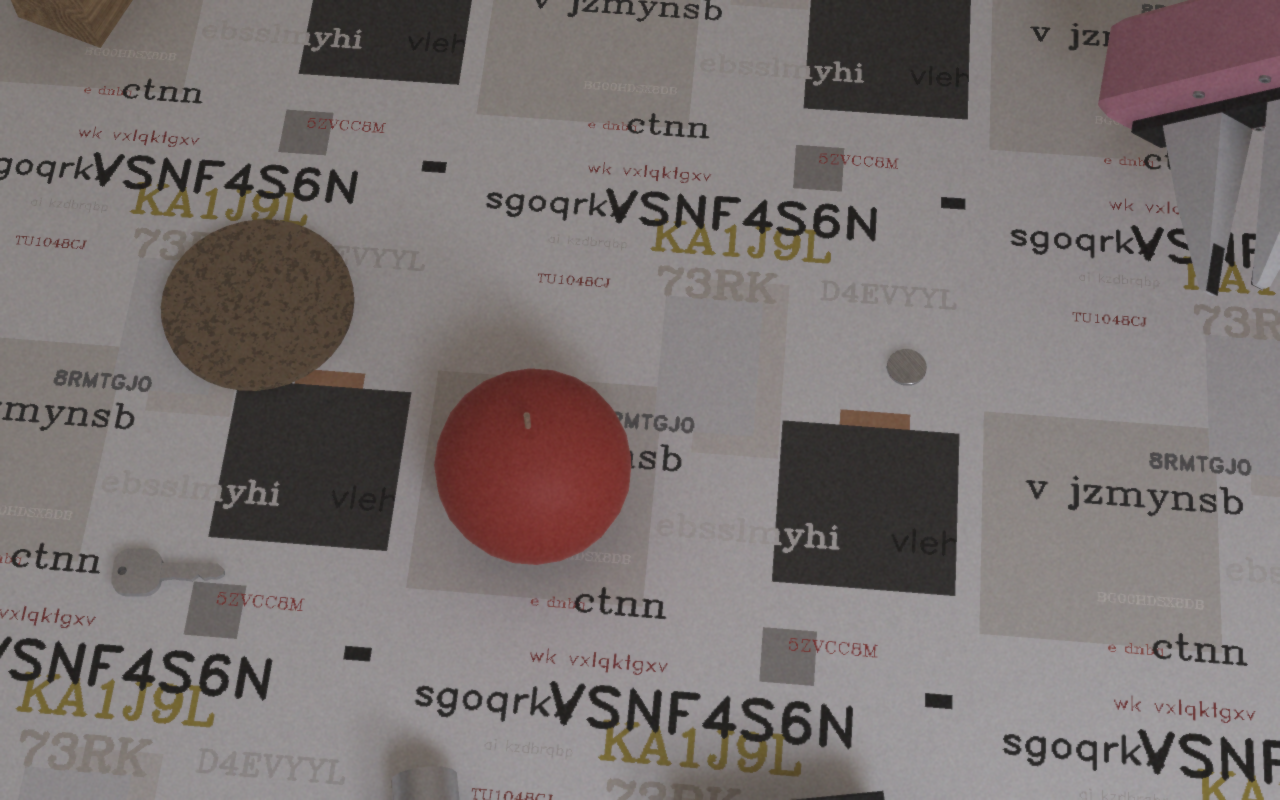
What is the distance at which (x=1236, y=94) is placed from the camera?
896mm

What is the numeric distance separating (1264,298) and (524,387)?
1.155 feet

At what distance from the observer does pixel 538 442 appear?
2.915 ft

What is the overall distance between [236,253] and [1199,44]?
44.2cm

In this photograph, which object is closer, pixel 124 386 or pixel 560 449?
pixel 560 449

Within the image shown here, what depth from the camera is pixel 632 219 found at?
1026 millimetres

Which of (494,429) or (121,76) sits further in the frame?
(121,76)

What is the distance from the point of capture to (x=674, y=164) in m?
1.039

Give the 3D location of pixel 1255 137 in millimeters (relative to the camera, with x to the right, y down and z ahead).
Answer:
(295, -126, 1043)

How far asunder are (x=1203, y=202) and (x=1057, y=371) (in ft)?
0.391

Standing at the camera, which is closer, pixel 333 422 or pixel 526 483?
pixel 526 483

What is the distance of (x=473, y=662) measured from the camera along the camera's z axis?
3.040 feet

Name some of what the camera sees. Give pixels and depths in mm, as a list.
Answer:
- coin (906, 367): 986 mm
- key (155, 572): 943 mm

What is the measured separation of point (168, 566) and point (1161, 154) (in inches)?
19.69

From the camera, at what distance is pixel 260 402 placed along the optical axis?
0.984m

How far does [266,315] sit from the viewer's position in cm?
100.0

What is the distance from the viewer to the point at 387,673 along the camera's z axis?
925 mm

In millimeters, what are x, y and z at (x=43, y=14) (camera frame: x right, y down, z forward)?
(-293, -189, 1069)
